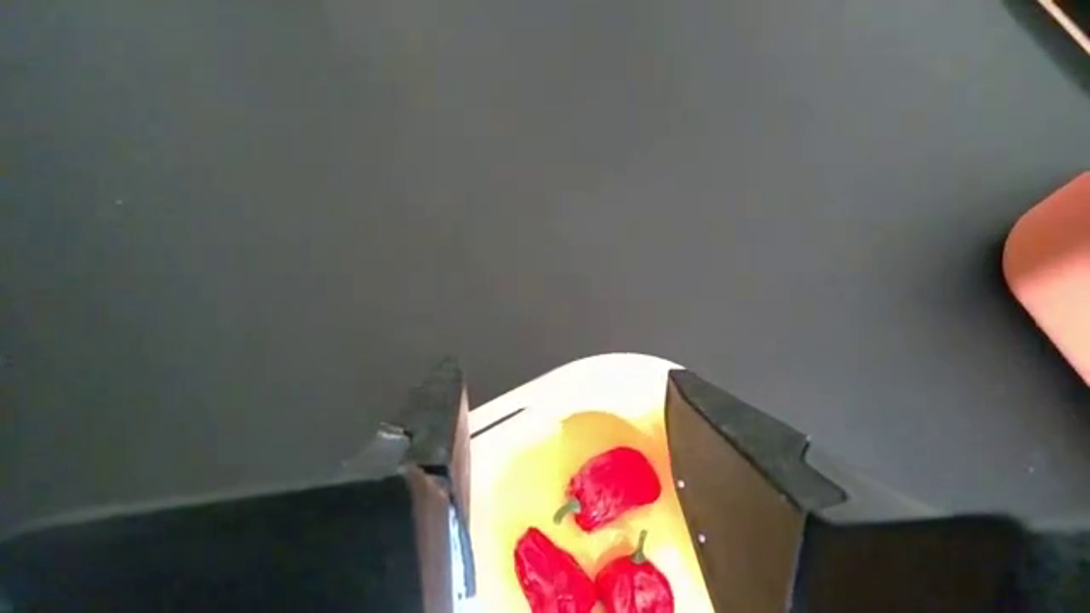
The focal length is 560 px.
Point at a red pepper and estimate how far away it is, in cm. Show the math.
Location: (615, 486)
Opposite edges: (557, 511), (651, 466)
Apparent size = √((651 - 557)² + (511 - 466)²) = 104 px
Real size ≈ 3.9 cm
Distance = focal length × real size / apparent size = 560 × 3.9 / 104 = 21.0 cm
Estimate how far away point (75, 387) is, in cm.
24.7
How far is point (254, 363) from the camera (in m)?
0.250
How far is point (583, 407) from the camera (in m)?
0.205
